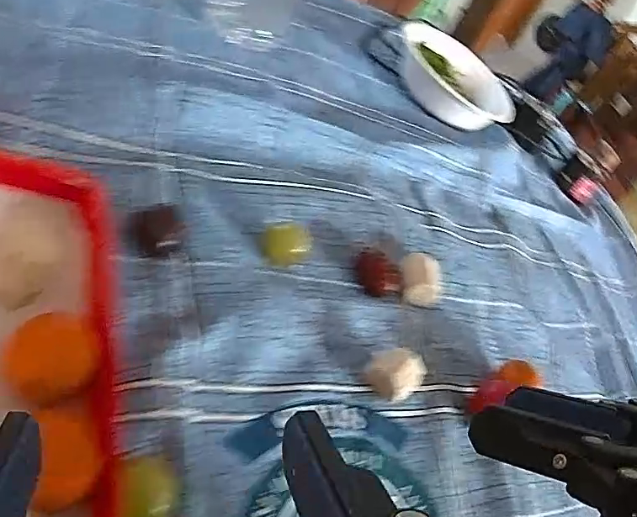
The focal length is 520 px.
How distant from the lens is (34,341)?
0.530 ft

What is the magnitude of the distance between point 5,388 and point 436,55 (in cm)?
52.1

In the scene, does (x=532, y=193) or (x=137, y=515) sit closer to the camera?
(x=137, y=515)

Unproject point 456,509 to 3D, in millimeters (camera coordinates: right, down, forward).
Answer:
(84, 132, 256)

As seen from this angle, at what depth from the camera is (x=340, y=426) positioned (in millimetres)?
250

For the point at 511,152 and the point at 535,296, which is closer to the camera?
the point at 535,296

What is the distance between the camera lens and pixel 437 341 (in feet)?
1.070

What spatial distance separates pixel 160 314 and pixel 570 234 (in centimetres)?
50.0

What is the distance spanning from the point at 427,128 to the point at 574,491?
43.4 cm

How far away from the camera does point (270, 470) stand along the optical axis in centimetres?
21.5

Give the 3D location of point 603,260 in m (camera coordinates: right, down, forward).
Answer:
(0.361, -0.004, 0.576)

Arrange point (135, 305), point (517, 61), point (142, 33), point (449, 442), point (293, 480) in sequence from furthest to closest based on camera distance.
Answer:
point (517, 61)
point (142, 33)
point (449, 442)
point (135, 305)
point (293, 480)

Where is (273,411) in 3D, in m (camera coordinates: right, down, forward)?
(-0.019, 0.071, 0.235)

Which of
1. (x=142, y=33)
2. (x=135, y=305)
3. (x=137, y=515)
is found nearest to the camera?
(x=137, y=515)

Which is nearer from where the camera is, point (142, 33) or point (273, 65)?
point (142, 33)

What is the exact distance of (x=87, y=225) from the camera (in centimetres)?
22.5

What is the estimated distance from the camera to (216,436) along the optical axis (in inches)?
8.35

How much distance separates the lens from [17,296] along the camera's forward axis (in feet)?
0.610

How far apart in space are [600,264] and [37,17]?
63.6 centimetres

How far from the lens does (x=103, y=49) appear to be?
0.346 metres

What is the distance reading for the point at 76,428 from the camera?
0.152m

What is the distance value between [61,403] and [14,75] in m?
0.208

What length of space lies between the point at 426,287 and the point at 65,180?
8.65 inches
